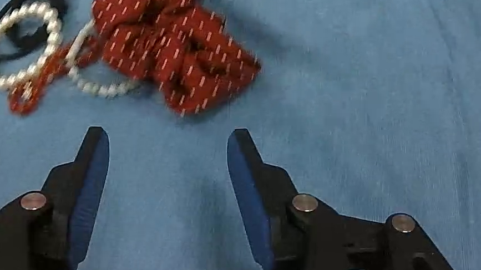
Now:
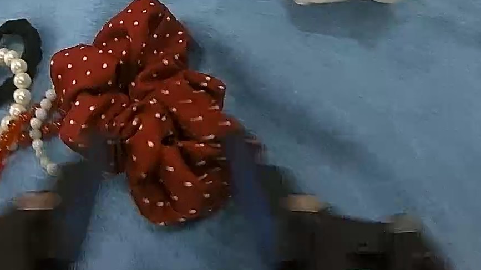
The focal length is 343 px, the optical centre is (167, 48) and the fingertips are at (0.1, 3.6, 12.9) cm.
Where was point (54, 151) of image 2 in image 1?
[91, 74]
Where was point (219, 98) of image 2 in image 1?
[222, 25]
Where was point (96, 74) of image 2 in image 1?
[130, 11]
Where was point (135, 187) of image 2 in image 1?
[162, 86]
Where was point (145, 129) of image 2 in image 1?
[170, 46]
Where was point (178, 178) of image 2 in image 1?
[196, 78]
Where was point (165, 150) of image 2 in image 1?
[186, 59]
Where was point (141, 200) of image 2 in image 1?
[167, 96]
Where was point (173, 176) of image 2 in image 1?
[192, 77]
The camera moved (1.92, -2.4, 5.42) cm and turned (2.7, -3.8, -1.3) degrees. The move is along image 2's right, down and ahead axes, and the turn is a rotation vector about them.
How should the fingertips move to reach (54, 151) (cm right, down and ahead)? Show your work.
Match in image 1: (91, 74)
Lens distortion: too large to triangulate
Depth by eye: about 15.6 cm
Right of the camera: about -5.5 cm
Down from the camera: about 5.1 cm
From the fingertips = (right, down, depth) - fingertips = (-5.5, 5.1, 15.6) - (0.1, 3.6, 12.9) = (-5.6, 1.5, 2.7) cm
Is that point where the fingertips would close? no
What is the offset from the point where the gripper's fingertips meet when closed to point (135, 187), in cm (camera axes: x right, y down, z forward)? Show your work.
Match in image 1: (162, 86)
Lens distortion: too large to triangulate
Depth by eye: about 12.2 cm
Right of the camera: about -1.2 cm
Down from the camera: about 5.3 cm
From the fingertips = (right, down, depth) - fingertips = (-1.2, 5.3, 12.2) - (0.1, 3.6, 12.9) = (-1.3, 1.7, -0.7) cm
Is that point where the fingertips would close? maybe
